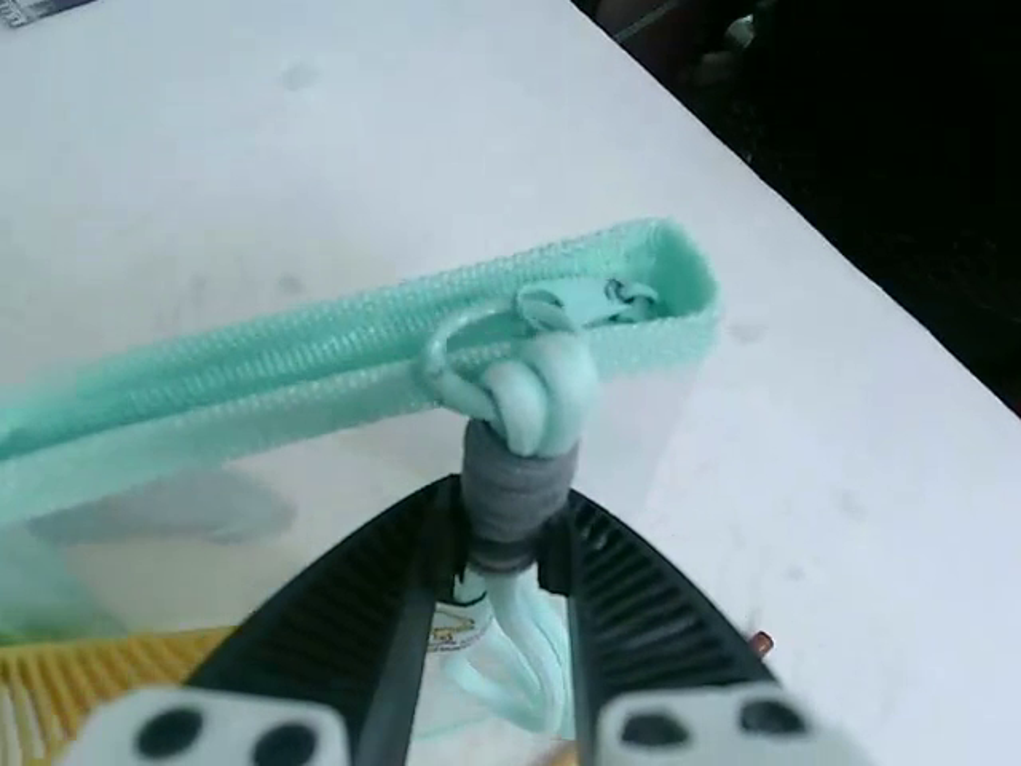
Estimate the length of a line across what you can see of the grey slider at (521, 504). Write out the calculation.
True size ≈ 1.7 cm
Opposite edges: (461, 490), (555, 513)
Size in pixels = √((555 − 461)² + (513 − 490)²) = 97 px
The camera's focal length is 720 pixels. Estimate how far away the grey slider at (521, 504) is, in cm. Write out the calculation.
Distance = focal length × true size ÷ size in pixels = 720 × 1.7 ÷ 97 = 12.6 cm
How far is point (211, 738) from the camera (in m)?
0.072
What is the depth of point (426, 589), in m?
0.109
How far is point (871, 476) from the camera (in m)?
0.372
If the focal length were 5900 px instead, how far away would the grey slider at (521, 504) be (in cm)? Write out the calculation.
Distance = focal length × true size ÷ size in pixels = 5900 × 1.7 ÷ 97 = 103.4 cm
